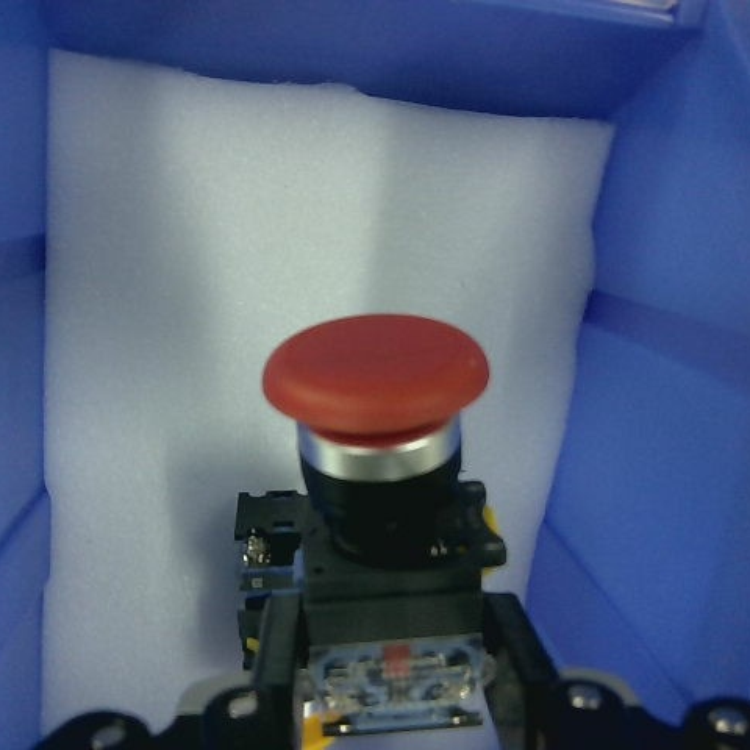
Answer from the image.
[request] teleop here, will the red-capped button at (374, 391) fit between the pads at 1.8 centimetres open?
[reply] no
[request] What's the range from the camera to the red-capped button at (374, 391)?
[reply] 135 millimetres
